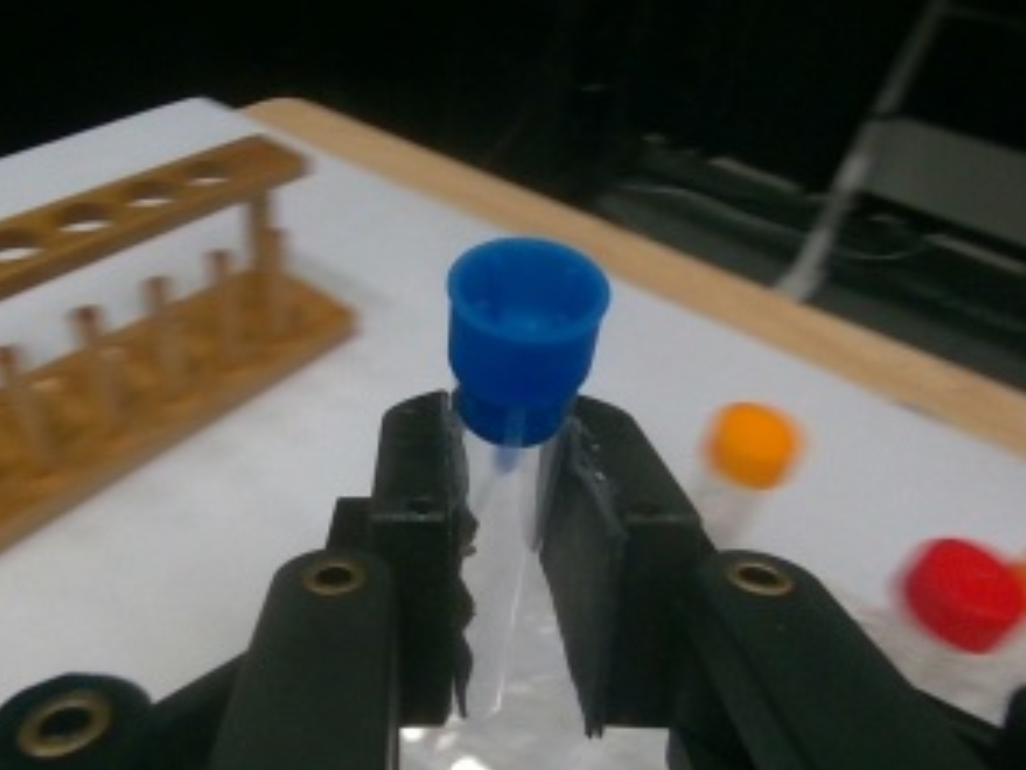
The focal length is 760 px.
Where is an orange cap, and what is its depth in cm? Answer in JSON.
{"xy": [754, 442], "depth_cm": 18.0}
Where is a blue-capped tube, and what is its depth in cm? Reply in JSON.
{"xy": [527, 288], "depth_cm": 6.6}
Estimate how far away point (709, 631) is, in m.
0.07
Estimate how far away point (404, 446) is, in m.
0.09
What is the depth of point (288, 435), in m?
0.34
